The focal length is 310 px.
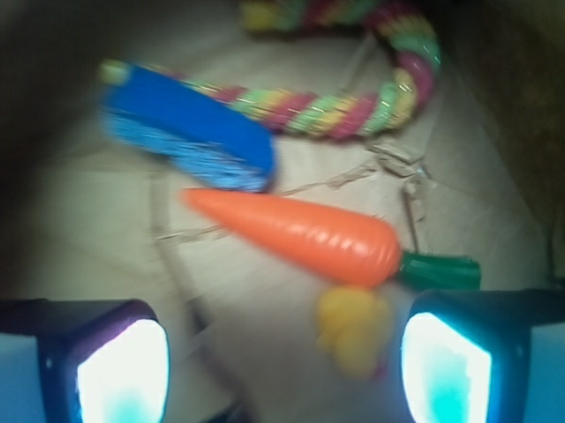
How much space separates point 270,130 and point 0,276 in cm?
15.6

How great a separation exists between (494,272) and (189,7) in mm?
184

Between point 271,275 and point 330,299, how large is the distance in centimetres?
2.9

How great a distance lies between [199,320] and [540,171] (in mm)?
170

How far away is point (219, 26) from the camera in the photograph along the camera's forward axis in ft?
0.475

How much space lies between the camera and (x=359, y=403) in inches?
5.15

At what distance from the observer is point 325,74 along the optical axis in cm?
14.7

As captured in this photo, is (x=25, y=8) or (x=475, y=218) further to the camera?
(x=475, y=218)

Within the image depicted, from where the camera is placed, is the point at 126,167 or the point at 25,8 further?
the point at 126,167

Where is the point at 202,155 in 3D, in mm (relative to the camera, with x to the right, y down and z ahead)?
(-32, -23, 124)

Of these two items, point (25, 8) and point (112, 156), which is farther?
point (112, 156)

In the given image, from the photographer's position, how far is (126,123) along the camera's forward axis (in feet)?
0.384

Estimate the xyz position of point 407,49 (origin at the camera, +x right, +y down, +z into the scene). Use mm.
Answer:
(52, -67, 126)

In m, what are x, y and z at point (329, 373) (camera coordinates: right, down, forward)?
(0.021, 0.071, 0.133)

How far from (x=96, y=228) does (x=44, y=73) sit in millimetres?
73

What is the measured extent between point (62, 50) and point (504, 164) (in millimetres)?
204

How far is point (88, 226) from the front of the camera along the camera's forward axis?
0.144m

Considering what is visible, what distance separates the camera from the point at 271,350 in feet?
0.444

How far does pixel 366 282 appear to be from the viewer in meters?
0.123

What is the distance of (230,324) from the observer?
13.7 cm

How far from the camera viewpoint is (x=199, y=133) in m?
0.119
